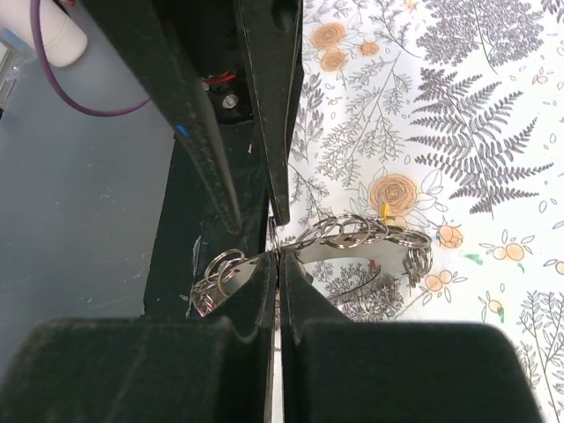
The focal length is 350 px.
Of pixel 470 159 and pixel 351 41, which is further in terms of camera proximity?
pixel 351 41

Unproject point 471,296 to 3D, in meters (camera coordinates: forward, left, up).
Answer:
(0.247, -0.136, -0.058)

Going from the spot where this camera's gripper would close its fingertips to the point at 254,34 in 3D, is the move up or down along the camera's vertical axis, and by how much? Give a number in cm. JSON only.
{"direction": "up", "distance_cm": 7.4}

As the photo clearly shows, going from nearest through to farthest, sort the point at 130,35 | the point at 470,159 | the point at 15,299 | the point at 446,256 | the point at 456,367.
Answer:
the point at 456,367 → the point at 130,35 → the point at 446,256 → the point at 470,159 → the point at 15,299

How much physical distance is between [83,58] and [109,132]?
0.665 feet

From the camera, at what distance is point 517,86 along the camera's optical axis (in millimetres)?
295

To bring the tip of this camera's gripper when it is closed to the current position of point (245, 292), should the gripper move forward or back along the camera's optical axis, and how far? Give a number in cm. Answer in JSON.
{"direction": "back", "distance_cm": 5.3}

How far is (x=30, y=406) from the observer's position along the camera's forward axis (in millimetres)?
29

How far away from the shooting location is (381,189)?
11.87 inches

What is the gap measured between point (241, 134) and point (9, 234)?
347 mm

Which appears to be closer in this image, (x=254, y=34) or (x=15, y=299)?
(x=254, y=34)

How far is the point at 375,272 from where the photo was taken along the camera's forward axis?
0.896ft

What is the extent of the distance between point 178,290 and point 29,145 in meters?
0.388

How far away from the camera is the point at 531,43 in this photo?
0.306 metres

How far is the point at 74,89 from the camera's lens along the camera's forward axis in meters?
0.539

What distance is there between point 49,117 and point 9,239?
0.199 m

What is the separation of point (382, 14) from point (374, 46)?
0.046 m

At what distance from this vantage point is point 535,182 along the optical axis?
26.1 centimetres

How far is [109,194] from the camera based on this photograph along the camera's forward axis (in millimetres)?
418

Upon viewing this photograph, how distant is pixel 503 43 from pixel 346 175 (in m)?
0.190

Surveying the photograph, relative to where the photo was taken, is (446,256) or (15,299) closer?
(446,256)

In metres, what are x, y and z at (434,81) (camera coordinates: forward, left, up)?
(0.324, -0.144, 0.126)

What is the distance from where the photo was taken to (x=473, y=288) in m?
0.248

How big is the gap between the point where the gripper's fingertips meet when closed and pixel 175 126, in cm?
6.8

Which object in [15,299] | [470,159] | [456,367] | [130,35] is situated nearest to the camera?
[456,367]

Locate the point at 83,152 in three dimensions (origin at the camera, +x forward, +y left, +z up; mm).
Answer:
(468, 271, 85)

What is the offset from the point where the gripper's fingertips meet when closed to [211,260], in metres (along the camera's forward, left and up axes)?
(0.179, 0.065, -0.024)
